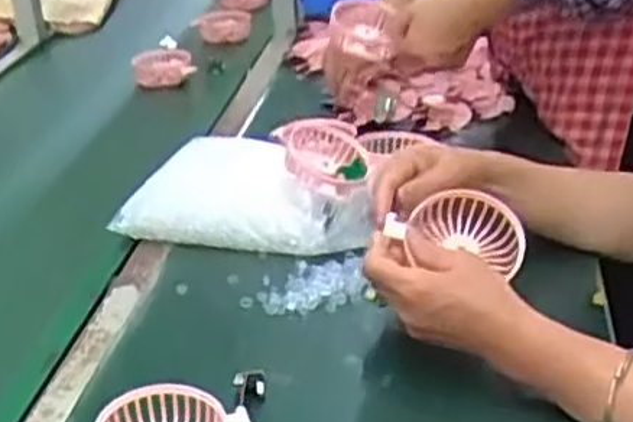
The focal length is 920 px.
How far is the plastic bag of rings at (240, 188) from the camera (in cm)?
93.1
